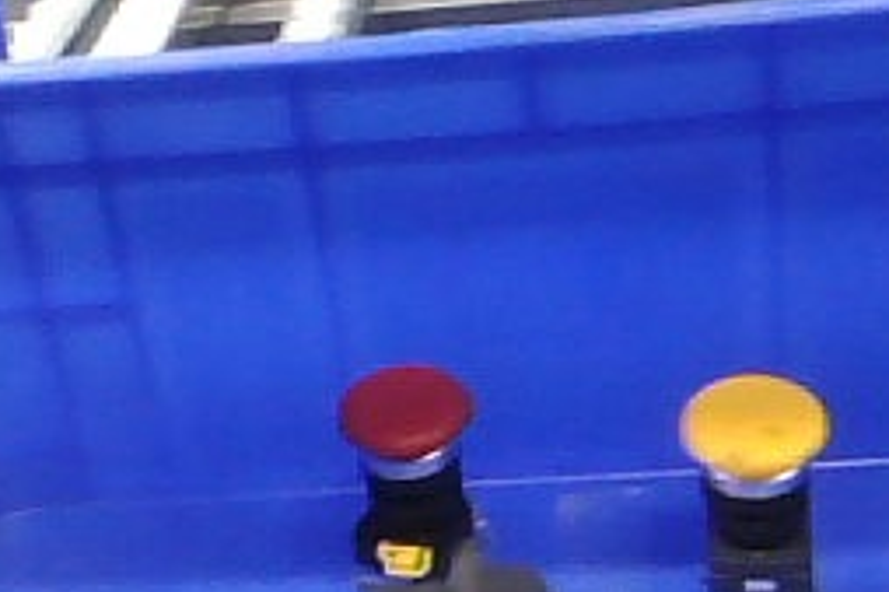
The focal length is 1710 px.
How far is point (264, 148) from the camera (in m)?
0.512
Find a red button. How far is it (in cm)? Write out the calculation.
Location: (407, 415)
Opposite edges: (341, 413), (470, 413)
Span in the image = 470 - 341 = 129 px
True span ≈ 3.7 cm
Depth = focal length · true span / span in the image = 1710 · 3.7 / 129 = 49.0 cm
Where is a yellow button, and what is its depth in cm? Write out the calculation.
Location: (750, 425)
Opposite edges: (680, 429), (827, 429)
Span in the image = 827 - 680 = 147 px
True span ≈ 3.8 cm
Depth = focal length · true span / span in the image = 1710 · 3.8 / 147 = 44.2 cm
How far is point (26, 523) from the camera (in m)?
0.571
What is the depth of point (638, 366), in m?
0.538
